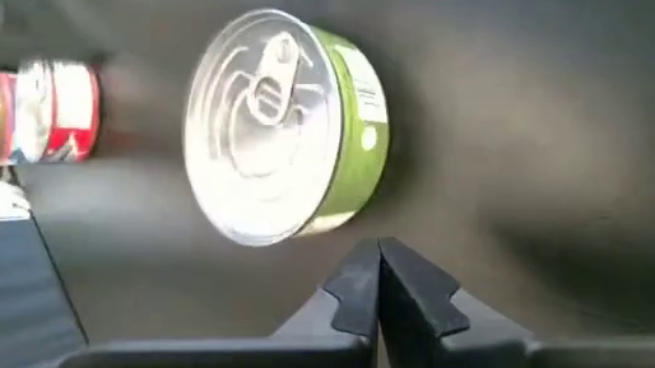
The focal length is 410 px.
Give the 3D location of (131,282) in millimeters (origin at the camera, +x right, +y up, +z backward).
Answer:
(-147, -74, -312)

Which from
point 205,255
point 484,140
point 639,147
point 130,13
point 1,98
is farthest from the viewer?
point 1,98

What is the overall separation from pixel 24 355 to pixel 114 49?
72.32 inches

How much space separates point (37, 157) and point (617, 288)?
377mm

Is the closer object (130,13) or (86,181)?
(130,13)

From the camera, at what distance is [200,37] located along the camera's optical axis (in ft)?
0.797

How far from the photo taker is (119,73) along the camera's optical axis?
0.316 meters

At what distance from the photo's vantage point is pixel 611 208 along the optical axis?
4.44 inches

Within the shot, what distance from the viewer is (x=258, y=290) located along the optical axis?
215 mm

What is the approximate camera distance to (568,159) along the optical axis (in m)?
0.119

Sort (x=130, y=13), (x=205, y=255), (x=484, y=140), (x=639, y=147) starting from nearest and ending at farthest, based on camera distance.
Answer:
(x=639, y=147) < (x=484, y=140) < (x=205, y=255) < (x=130, y=13)

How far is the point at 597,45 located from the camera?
0.114 m

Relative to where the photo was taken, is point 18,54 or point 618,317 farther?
point 18,54

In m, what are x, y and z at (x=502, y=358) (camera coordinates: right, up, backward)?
(0.018, -0.017, -0.041)

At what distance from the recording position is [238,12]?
21.9 cm

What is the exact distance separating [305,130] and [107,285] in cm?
28.4

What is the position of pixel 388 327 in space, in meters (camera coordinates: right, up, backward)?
(0.013, -0.031, -0.088)

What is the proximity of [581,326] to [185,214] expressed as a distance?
0.711 ft

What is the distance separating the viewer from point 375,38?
0.534 ft

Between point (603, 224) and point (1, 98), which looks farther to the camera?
point (1, 98)

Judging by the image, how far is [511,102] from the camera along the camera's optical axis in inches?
5.10

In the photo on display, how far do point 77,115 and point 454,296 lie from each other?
33.3cm

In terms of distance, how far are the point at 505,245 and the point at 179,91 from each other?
0.696ft
